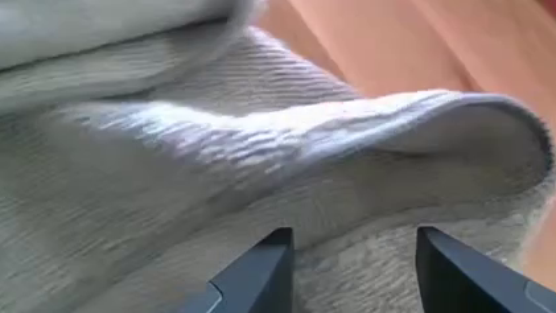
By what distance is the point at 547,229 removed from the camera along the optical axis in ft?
0.455

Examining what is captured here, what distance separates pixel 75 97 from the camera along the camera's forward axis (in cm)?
13.3

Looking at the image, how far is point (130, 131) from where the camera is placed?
126 millimetres

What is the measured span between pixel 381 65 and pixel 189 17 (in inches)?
2.77

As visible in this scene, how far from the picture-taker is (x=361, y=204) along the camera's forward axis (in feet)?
0.417

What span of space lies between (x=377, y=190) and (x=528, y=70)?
9.0 cm

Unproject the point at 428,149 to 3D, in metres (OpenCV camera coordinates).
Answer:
(0.046, -0.002, 0.127)

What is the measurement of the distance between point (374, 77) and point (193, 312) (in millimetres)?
118

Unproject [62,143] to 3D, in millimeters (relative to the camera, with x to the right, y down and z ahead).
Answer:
(-63, -4, 131)

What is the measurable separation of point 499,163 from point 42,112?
0.138 m

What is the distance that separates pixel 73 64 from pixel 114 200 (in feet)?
0.141

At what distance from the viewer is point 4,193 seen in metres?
0.134

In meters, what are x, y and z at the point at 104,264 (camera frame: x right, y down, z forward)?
(-0.049, 0.031, 0.124)

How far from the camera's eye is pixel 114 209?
0.419ft

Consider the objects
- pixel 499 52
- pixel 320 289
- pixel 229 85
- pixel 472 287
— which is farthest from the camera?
pixel 499 52

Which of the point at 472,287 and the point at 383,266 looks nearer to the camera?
the point at 472,287

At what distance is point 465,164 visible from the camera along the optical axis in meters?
0.127

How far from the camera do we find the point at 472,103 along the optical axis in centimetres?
11.5

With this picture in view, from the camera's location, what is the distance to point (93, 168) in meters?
0.129

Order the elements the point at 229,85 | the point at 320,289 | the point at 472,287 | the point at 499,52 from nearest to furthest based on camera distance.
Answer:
the point at 472,287, the point at 320,289, the point at 229,85, the point at 499,52

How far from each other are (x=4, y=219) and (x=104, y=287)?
0.120 ft

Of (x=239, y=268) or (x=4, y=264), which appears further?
(x=4, y=264)

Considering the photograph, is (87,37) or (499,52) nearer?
(87,37)
